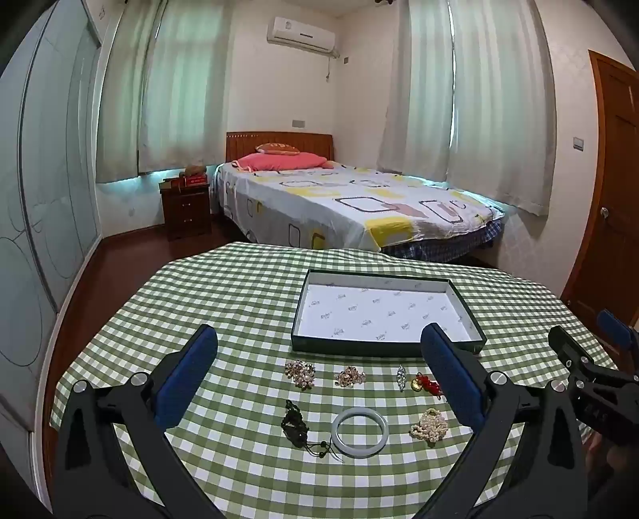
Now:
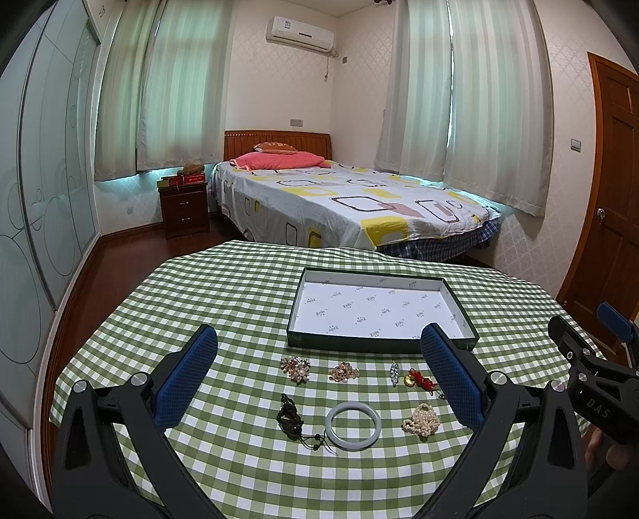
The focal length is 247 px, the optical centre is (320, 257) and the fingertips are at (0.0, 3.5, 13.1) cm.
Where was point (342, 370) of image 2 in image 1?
[348, 375]
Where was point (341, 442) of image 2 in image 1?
[348, 449]
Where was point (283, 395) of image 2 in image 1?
[287, 401]
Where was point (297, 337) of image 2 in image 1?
[302, 342]
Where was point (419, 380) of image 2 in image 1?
[426, 384]
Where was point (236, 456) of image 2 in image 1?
[240, 464]
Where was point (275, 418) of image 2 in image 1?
[280, 425]
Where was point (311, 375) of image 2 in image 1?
[316, 381]
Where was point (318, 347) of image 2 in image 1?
[323, 351]
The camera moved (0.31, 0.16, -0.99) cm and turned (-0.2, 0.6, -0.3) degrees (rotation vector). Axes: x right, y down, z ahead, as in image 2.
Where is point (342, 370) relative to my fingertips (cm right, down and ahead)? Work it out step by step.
Match in image 1: (348, 375)
Lens distortion: small
Without the rotation = (348, 375) rotated by (0.2, -0.6, 0.3) degrees = (345, 374)
Disparity in y = 374 − 370 = 4 px, too small to triangulate
Depth ≈ 32.7 cm
Right of the camera ≈ 3.2 cm
Down from the camera ≈ 16.1 cm
From the fingertips = (right, down, depth) − fingertips = (3.2, 16.1, 32.7) − (0.0, 3.5, 13.1) = (3.2, 12.6, 19.6) cm
Between the fingers? no
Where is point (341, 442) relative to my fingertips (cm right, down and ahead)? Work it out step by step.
Match in image 1: (348, 449)
Lens distortion: too large to triangulate
Depth ≈ 22.4 cm
Right of the camera ≈ 2.5 cm
Down from the camera ≈ 21.2 cm
From the fingertips = (right, down, depth) − fingertips = (2.5, 21.2, 22.4) − (0.0, 3.5, 13.1) = (2.5, 17.7, 9.3) cm
Between the fingers? no
